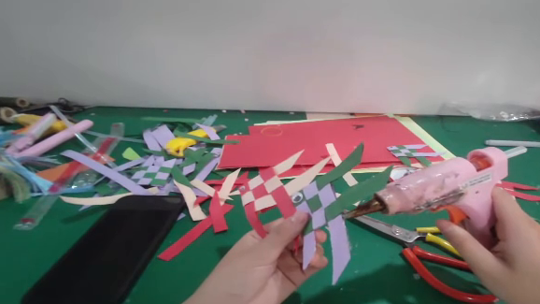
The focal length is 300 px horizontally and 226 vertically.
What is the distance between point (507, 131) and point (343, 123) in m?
0.329

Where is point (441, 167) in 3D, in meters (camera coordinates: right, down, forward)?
(0.109, 0.013, 0.170)

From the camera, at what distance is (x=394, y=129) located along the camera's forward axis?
0.543 m

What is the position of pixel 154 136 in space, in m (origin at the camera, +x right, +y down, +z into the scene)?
(-0.181, -0.033, 0.540)

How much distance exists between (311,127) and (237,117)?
15.4cm

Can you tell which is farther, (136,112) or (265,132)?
(136,112)

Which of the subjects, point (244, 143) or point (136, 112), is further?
point (136, 112)

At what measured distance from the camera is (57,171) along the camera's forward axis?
47.8cm

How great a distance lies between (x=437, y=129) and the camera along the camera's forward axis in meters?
0.547

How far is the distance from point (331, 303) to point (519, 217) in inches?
7.22

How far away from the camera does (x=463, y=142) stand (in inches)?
19.29

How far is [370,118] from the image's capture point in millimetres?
594

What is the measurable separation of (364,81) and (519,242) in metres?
0.525

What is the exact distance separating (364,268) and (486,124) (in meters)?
0.504

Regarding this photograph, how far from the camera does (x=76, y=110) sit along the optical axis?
691 millimetres

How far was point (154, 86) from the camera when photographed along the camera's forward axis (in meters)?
0.768

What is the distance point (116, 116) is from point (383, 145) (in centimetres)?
52.4

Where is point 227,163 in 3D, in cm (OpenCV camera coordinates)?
(-5.9, 2.3, 46.8)

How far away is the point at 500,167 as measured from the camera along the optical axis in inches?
6.81

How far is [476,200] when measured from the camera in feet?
0.573
